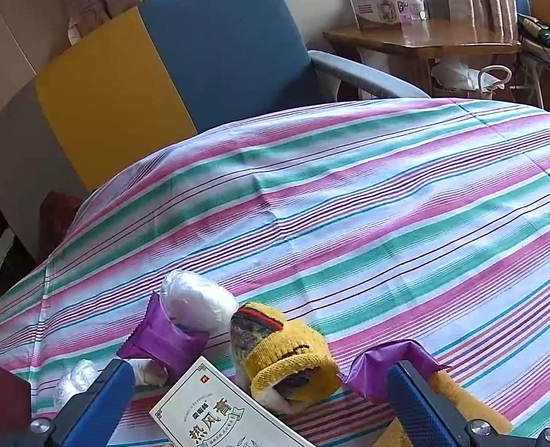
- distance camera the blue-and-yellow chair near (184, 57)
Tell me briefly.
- The distance between the lens and the blue-and-yellow chair near (184, 57) is 70.0 cm.
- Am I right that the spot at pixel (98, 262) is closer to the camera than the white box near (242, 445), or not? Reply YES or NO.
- NO.
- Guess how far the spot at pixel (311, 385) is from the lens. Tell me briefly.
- The spot at pixel (311, 385) lies at roughly 15.9 cm from the camera.
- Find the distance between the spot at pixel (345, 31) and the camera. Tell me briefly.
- Measured from the camera, the spot at pixel (345, 31) is 89.2 cm away.
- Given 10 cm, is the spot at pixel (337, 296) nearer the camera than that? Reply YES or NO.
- NO.
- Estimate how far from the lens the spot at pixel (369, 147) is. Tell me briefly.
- In camera coordinates, the spot at pixel (369, 147) has a depth of 35.1 cm.
